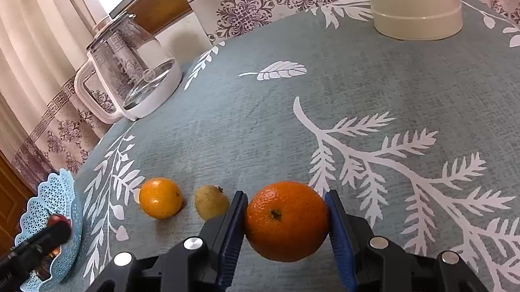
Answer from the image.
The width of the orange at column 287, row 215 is 0.037 meters.
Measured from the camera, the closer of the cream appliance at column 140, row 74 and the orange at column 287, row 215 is the orange.
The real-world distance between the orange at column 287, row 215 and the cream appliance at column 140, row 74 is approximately 0.439 meters.
